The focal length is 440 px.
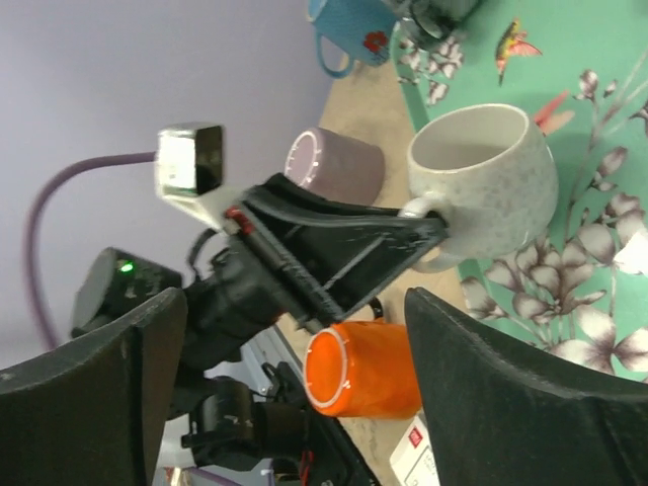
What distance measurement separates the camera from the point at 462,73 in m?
0.428

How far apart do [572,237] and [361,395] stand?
0.196 meters

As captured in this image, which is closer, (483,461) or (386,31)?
(483,461)

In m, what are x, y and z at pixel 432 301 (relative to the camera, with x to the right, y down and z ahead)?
(0.030, 0.016, 0.125)

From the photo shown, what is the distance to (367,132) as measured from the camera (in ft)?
1.818

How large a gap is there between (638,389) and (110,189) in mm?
647

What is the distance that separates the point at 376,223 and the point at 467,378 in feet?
0.549

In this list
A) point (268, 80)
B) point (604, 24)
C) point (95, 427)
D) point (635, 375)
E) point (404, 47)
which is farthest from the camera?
point (268, 80)

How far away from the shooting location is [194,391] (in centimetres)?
32.8

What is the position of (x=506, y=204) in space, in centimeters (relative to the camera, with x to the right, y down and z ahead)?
(10.9, -2.3, 26.9)

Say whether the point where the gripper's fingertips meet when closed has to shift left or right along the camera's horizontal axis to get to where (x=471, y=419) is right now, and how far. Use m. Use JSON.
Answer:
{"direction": "right", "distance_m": 0.041}

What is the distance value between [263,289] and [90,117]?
0.432 metres

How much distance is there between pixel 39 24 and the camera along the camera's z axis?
504mm

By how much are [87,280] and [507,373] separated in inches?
10.94

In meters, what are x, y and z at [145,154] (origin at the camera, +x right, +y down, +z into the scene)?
(-0.252, -0.124, 0.605)

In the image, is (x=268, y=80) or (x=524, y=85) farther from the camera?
(x=268, y=80)

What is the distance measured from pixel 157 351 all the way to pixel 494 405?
0.082m

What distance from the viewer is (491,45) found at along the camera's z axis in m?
0.404

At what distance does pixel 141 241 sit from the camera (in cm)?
64.8

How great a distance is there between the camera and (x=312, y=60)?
653 millimetres

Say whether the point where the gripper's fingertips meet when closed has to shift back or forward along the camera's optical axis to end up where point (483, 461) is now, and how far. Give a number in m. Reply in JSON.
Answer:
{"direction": "back", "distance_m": 0.061}

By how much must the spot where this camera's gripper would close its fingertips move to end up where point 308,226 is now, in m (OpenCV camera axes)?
(0.000, -0.028, 0.114)

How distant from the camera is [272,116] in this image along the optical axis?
2.165 feet

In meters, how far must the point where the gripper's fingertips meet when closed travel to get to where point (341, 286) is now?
0.124

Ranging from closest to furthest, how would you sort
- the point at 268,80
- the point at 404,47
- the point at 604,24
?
1. the point at 604,24
2. the point at 404,47
3. the point at 268,80

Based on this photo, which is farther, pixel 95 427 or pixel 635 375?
pixel 635 375

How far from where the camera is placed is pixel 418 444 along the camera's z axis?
13.52 inches
